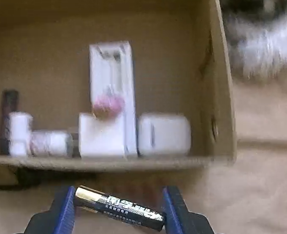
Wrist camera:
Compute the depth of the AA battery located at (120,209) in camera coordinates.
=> around 11 cm
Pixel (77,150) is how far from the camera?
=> around 27 cm
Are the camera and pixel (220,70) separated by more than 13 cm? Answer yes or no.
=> yes
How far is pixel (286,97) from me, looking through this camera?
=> around 32 cm
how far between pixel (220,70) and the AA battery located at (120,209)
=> around 16 cm
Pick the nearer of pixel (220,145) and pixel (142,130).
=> pixel (220,145)
